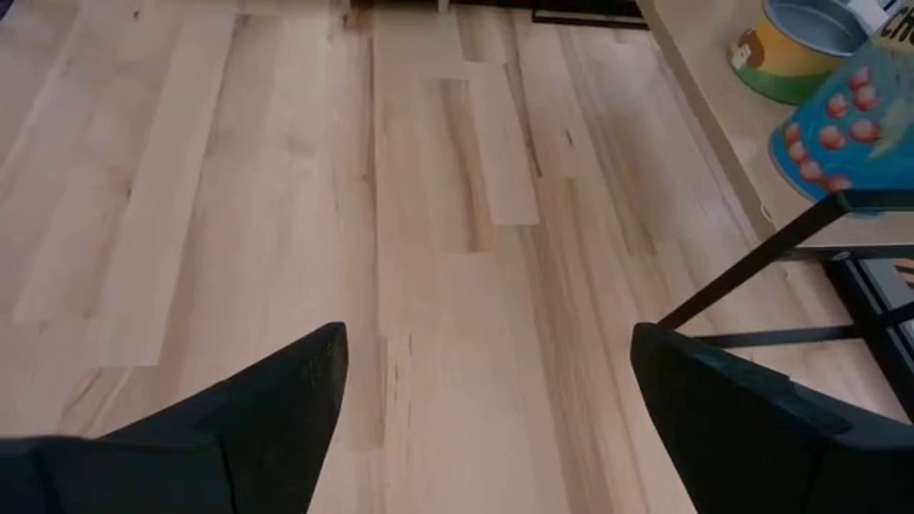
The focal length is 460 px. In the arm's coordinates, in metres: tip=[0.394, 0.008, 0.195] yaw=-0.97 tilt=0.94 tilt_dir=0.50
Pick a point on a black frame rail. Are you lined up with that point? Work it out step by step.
Black frame rail: pixel (877, 319)
Spot straight below the gripper: (426, 471)
Gap right in the image ≈ 0.353 m
Gap up in the image ≈ 0.114 m
Image right, in the arm's axes = (cos(yaw), sin(yaw)) = (cos(-0.97), sin(-0.97)) = (0.565, -0.825)
Image up, in the arm's axes = (-sin(yaw), cos(yaw)) = (0.825, 0.565)
Move = gap right · image right + gap up · image up = 0.353 · (0.565, -0.825) + 0.114 · (0.825, 0.565) = (0.293, -0.227) m
Target = tip + move = (0.394, 0.008) + (0.293, -0.227) = (0.687, -0.219) m
Distance to move = √(0.293² + (-0.227)²) = 0.371 m
Lined up (within 0.02 m)? 0.371 ≥ 0.02, so no
